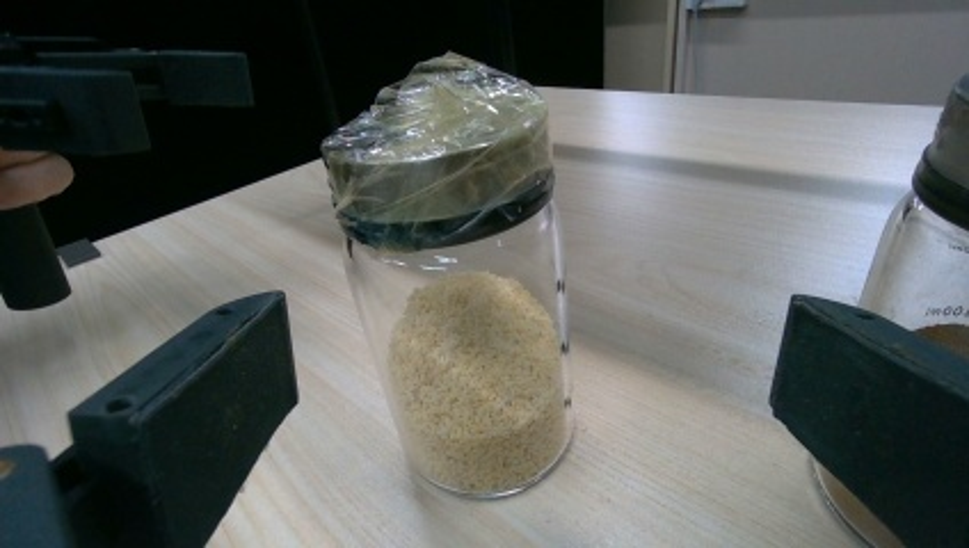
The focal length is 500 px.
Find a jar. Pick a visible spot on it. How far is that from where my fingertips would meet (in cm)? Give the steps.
Where the fingertips would meet: pixel (522, 303), depth ≈ 11.2 cm
Jar: pixel (439, 160), depth ≈ 10.0 cm
Forward = object depth - fingertip depth = 10.0 - 11.2 = -1.2 cm
Right of the fingertips ≈ -1.8 cm
Down from the fingertips ≈ -2.9 cm
Straight-line distance = √(forward² + right² + down²) = √((-1.2)² + (-1.8)² + (-2.9)²) = 3.6 cm
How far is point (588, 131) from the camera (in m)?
0.462
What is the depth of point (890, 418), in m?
0.068
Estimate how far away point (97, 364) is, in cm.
24.0
